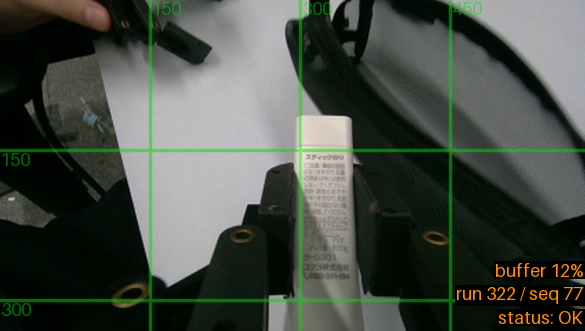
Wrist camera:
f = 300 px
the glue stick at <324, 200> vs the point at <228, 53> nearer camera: the glue stick at <324, 200>
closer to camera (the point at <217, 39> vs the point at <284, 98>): the point at <284, 98>
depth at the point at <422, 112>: 222 millimeters
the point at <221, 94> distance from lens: 254 millimeters
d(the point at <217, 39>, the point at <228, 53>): 25 millimeters
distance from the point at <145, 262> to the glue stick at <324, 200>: 243 millimeters
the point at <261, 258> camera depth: 63 millimeters
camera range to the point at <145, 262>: 274 millimeters
